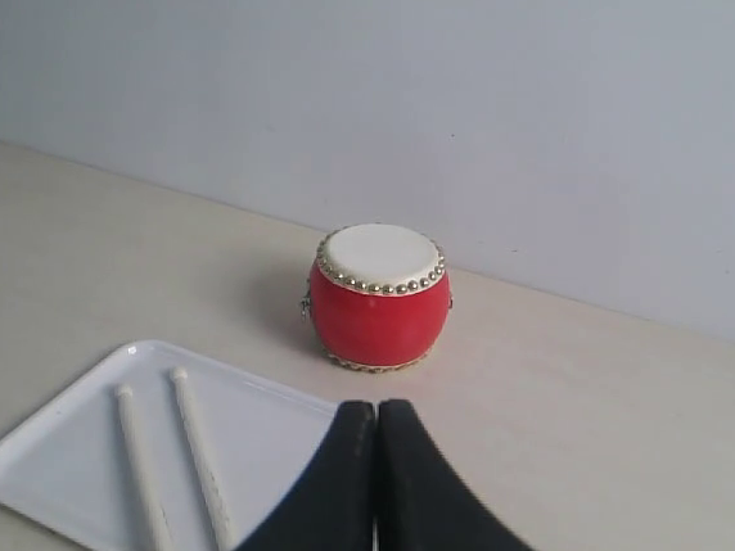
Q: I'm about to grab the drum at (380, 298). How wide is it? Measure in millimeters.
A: It's about 133 mm across.
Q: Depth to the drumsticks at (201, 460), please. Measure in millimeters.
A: Close to 489 mm.
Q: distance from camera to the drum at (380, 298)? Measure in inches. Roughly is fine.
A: I'd estimate 21 in.
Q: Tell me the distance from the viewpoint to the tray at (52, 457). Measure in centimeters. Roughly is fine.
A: Roughly 49 cm.
